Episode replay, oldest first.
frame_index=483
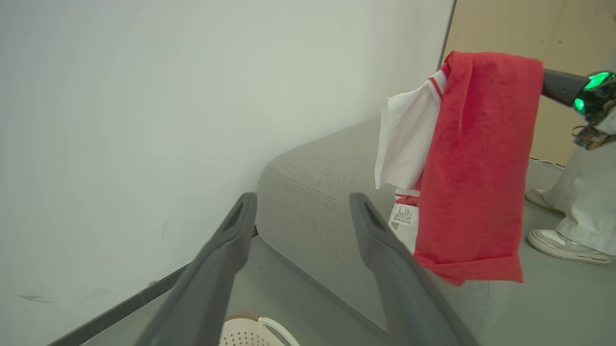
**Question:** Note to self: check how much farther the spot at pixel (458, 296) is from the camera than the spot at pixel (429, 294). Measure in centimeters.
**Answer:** About 27.7 cm.

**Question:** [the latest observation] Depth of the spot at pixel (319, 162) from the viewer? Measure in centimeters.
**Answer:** About 55.2 cm.

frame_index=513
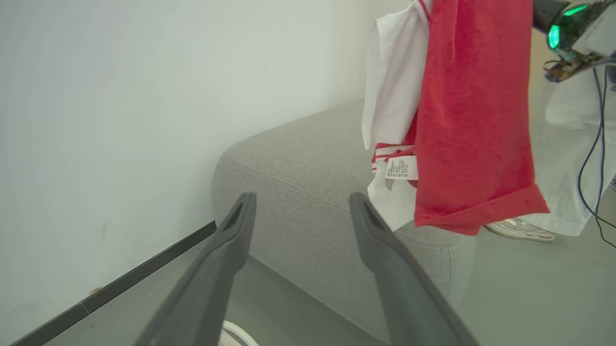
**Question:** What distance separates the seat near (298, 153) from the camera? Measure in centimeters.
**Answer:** About 50.1 cm.

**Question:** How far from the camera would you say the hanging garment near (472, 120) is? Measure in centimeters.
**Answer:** About 21.2 cm.

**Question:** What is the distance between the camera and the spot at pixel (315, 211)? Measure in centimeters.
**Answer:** About 40.8 cm.

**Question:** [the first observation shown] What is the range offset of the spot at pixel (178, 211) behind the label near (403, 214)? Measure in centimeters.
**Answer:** About 30.4 cm.

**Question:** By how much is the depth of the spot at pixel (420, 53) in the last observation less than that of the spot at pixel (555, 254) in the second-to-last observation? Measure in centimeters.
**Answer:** 52.1 cm.

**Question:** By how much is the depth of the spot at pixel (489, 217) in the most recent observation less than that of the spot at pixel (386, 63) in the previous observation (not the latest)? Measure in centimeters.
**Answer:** 86.2 cm.

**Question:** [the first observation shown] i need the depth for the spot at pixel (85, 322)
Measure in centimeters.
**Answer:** About 48.3 cm.

